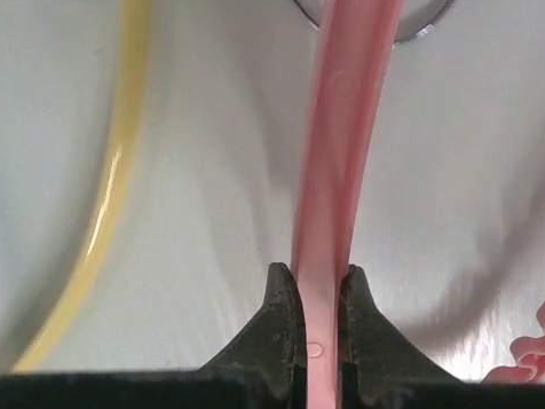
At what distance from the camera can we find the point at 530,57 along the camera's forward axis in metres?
0.130

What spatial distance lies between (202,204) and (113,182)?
0.028 metres

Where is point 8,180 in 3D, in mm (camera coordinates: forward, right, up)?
(168, -84, 8)

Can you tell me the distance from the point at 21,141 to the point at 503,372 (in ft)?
0.624

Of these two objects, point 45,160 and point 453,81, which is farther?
point 45,160

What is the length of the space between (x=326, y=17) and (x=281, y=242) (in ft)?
0.244

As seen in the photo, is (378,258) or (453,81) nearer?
(453,81)

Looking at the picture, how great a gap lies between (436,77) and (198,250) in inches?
3.77

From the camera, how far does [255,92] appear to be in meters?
0.144

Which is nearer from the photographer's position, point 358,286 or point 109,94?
point 358,286

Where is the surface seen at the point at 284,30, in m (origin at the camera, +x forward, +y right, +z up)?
(0.135, 0.004, 0.047)

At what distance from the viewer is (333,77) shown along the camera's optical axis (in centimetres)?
13.1

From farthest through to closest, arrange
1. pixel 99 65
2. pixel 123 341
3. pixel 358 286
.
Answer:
pixel 123 341 → pixel 99 65 → pixel 358 286

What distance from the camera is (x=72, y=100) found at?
15.2 cm

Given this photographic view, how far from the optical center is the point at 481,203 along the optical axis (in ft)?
0.501

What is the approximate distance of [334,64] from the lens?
5.10 inches

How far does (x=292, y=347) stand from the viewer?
0.086 m

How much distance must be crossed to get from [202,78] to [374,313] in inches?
3.27

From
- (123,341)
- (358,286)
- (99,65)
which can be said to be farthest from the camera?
(123,341)

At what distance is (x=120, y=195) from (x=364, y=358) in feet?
0.360

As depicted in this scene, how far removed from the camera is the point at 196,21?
0.136 meters

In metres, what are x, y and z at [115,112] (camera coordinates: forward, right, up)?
(0.151, -0.045, 0.027)

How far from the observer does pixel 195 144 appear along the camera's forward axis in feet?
0.507
